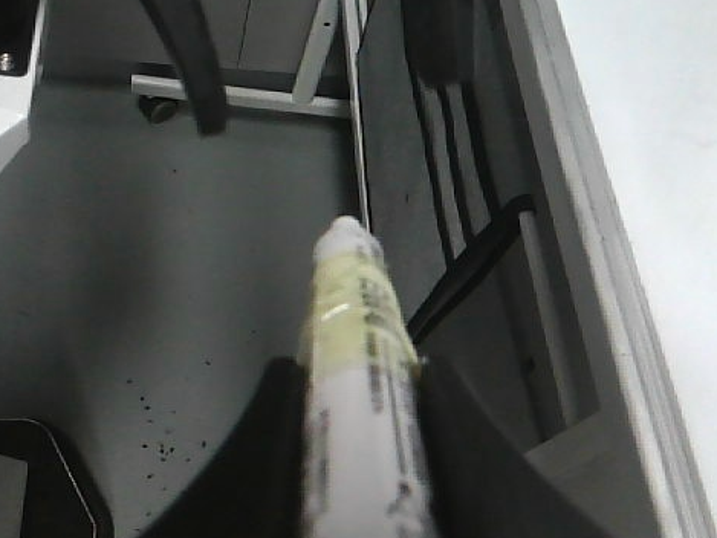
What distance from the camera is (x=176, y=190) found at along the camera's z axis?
1.29 meters

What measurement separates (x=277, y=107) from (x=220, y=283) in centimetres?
34.5

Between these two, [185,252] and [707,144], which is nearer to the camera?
[707,144]

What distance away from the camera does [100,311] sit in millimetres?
1156

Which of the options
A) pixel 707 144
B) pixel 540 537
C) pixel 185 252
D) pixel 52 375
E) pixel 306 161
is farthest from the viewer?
pixel 306 161

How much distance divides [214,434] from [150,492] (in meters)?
0.11

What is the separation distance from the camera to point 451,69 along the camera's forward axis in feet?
0.49

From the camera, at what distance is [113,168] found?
4.188 ft

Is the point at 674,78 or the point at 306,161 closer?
the point at 674,78

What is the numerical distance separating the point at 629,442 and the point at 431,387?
22.2 centimetres

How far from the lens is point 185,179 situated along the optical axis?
4.264 ft

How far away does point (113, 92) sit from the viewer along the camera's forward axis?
4.401 feet

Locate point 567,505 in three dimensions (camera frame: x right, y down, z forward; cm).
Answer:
(2.1, 2.4, 7.7)

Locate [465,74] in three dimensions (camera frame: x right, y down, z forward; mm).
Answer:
(22, -40, 151)

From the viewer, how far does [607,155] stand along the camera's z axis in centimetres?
34.4

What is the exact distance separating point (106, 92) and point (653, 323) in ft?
4.03

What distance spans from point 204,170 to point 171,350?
0.34 meters

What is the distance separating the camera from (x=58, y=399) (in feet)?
3.53

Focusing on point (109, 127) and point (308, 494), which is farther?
point (109, 127)

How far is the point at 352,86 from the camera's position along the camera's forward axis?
0.91 m

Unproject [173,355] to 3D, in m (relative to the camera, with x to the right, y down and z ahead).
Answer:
(-0.280, 0.130, 1.149)

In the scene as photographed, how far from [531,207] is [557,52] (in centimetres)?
12.2

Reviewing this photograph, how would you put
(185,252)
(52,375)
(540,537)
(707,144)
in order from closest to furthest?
(540,537) → (707,144) → (52,375) → (185,252)
